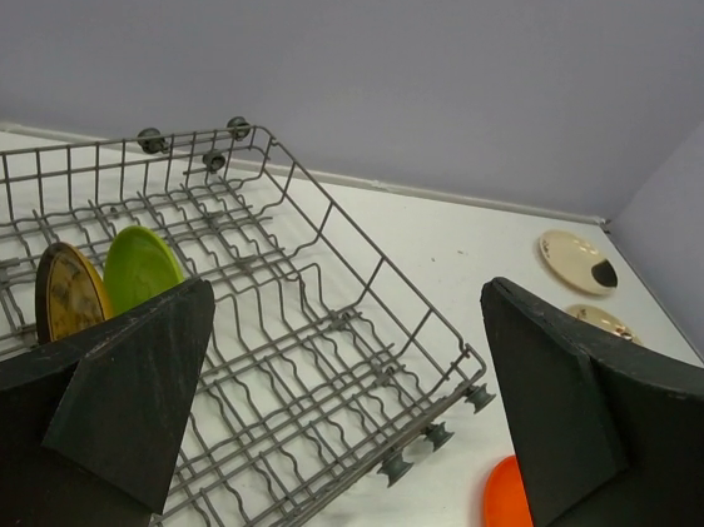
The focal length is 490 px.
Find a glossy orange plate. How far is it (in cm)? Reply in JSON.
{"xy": [506, 508], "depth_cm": 48.5}
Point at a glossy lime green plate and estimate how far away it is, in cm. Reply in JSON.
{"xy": [142, 267], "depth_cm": 43.3}
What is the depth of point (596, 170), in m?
0.930
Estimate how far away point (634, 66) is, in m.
0.778
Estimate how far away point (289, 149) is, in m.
0.769
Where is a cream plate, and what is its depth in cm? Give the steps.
Pixel: (570, 257)
Edge pixels: (542, 234), (613, 290)
Size in the image = √((613 - 542)² + (290 - 234)²) = 90 px
Actual size ≈ 15.1 cm
Distance = focal length × actual size / size in the image = 490 × 15.1 / 90 = 82.2 cm
